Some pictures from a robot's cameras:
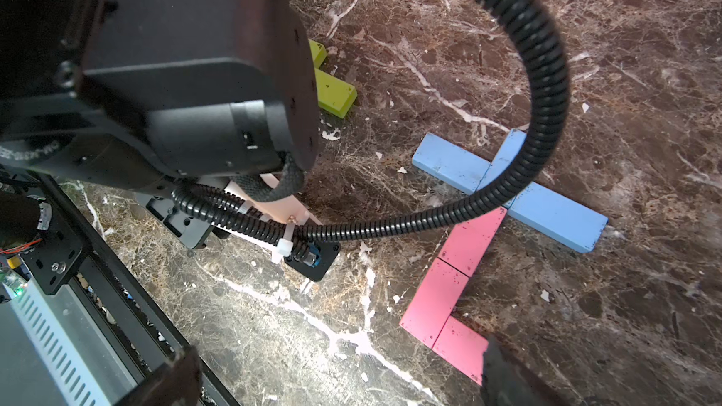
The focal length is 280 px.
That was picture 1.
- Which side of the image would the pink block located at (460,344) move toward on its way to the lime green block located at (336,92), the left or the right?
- left
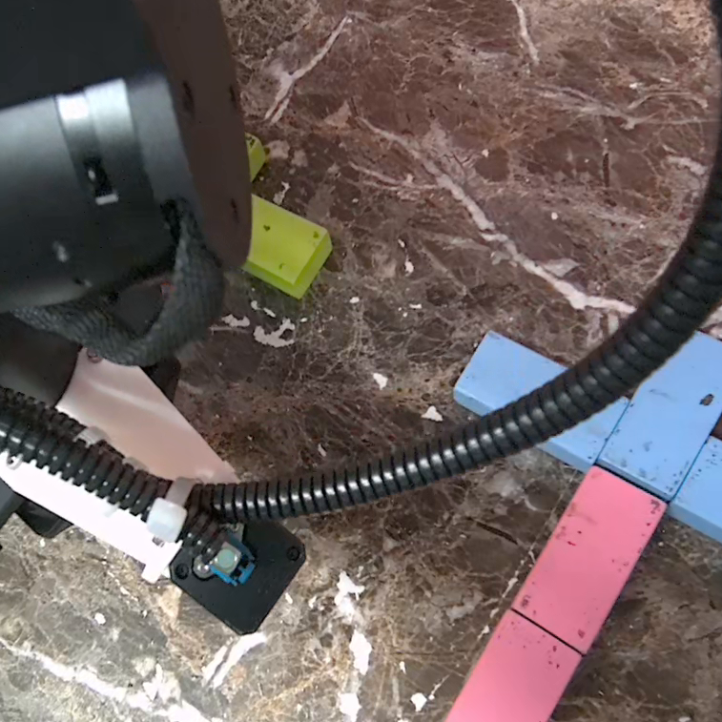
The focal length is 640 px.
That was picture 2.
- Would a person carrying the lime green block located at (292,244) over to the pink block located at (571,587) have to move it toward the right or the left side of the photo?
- right
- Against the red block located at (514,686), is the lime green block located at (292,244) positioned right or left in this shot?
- left
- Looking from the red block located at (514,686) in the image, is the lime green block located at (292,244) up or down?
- up
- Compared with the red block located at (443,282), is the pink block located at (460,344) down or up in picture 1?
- down
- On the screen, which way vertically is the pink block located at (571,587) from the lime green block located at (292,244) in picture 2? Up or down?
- down
